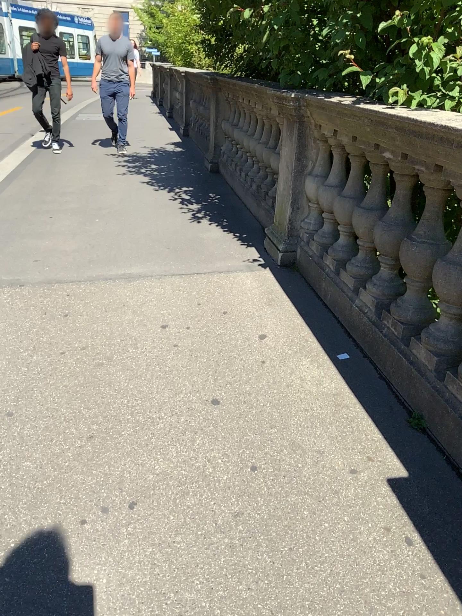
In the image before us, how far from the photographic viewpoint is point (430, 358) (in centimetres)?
193

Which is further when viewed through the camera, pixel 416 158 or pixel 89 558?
pixel 416 158

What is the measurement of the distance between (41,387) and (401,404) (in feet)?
4.86

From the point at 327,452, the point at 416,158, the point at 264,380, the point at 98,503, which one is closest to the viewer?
the point at 98,503

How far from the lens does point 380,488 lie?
5.45 feet

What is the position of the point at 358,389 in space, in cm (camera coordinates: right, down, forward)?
(53, 35, 215)

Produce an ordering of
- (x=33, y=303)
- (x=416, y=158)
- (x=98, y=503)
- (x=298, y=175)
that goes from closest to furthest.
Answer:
(x=98, y=503)
(x=416, y=158)
(x=33, y=303)
(x=298, y=175)

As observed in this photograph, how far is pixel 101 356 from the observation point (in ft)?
7.75

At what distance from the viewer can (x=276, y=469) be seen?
173 centimetres

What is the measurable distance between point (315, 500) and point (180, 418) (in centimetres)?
61

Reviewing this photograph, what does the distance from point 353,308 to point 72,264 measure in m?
1.91

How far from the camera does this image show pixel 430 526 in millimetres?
1524

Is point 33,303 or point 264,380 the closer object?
point 264,380

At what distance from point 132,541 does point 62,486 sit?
13.1 inches

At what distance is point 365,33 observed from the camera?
8.96ft

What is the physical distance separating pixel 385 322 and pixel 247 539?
118 cm

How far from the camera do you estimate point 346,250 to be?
278 cm

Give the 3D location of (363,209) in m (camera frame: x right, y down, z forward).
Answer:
(0.64, -0.47, 2.51)

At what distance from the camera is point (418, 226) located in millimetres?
2076

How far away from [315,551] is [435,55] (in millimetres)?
1908

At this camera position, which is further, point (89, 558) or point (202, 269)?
point (202, 269)

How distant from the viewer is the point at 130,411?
6.54 ft

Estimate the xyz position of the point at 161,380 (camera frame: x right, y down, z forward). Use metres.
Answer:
(-0.30, 0.32, 2.20)
